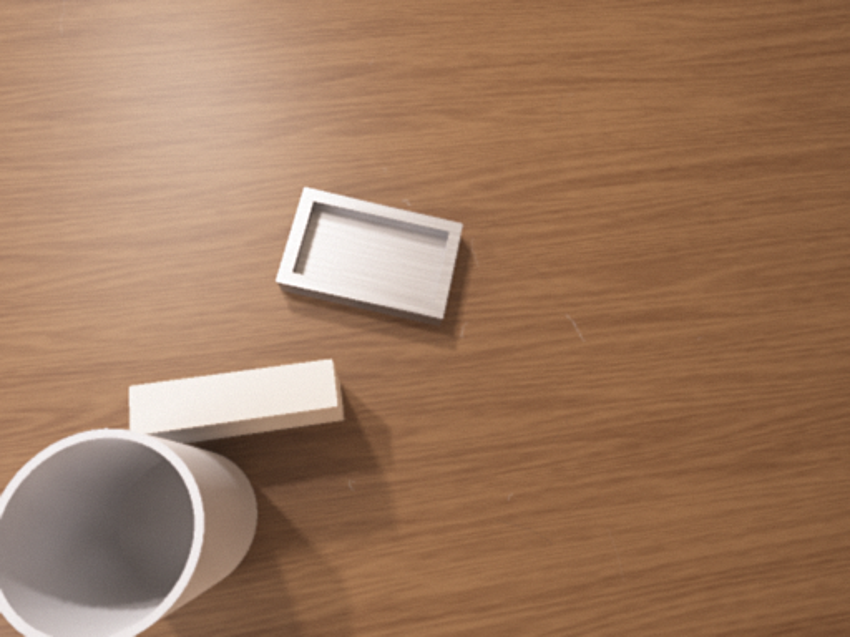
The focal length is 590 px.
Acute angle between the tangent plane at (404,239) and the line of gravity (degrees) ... 90°
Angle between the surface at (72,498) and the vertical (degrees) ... 1°
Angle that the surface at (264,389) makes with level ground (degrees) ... 0°
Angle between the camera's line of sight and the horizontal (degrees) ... 73°
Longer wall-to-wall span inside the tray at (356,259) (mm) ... 78 mm
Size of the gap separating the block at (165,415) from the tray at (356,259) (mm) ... 42 mm
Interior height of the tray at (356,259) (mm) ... 9 mm
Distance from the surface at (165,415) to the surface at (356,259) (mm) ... 130 mm
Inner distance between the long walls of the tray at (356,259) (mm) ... 44 mm
